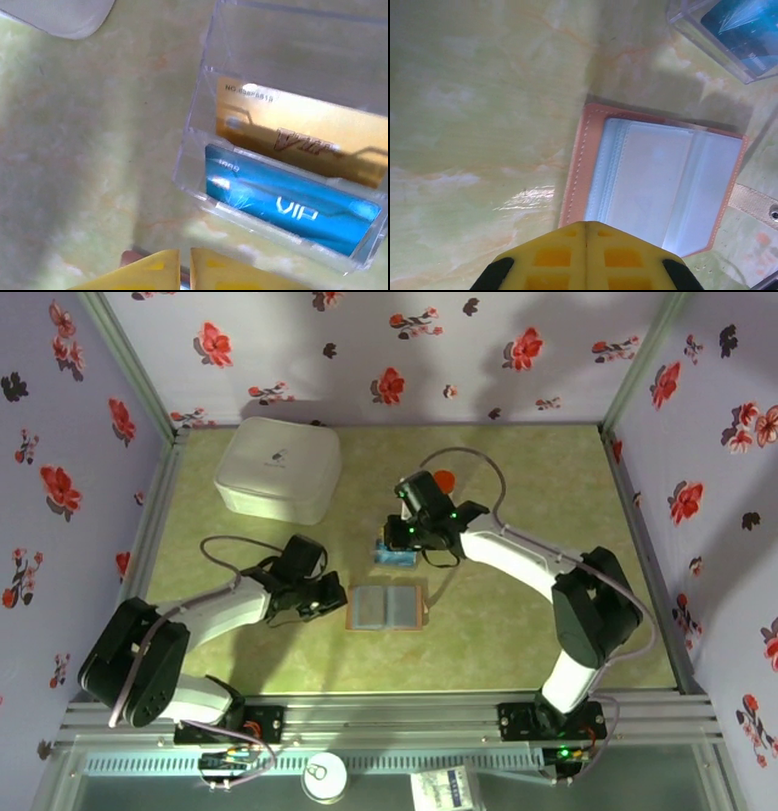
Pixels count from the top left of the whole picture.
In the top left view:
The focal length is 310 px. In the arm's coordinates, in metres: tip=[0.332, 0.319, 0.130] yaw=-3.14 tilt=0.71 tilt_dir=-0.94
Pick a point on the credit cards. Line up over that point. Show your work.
Credit cards: pixel (291, 205)
Going straight down, the gripper lands at: (259, 222)
Error right in the picture ≈ 0.021 m
Error up in the picture ≈ 0.011 m
Picture right, in the arm's axes = (cos(yaw), sin(yaw)) = (cos(-3.14), sin(-3.14)) = (-1.000, -0.002)
Picture up, in the arm's axes = (-sin(yaw), cos(yaw)) = (0.002, -1.000)
Move = error right × picture right + error up × picture up = 0.021 × (-1.000, -0.002) + 0.011 × (0.002, -1.000) = (-0.021, -0.011) m
New position = tip + move = (0.332, 0.319) + (-0.021, -0.011) = (0.311, 0.308) m
Length of the move = √((-0.021)² + (-0.011)²) = 0.024 m
Already lined up (within 0.02 m)? 0.024 ≥ 0.02, so no
